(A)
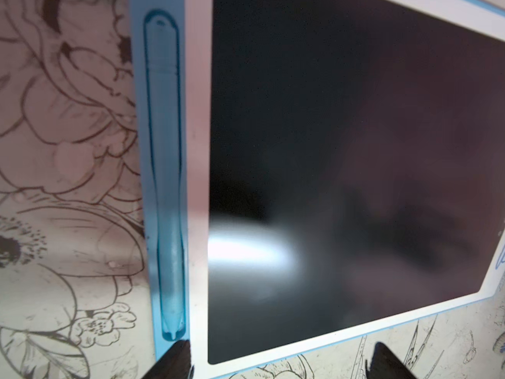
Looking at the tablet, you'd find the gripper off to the left in this shot.
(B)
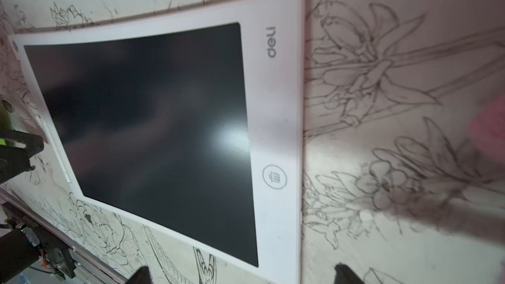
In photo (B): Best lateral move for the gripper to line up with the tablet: left.
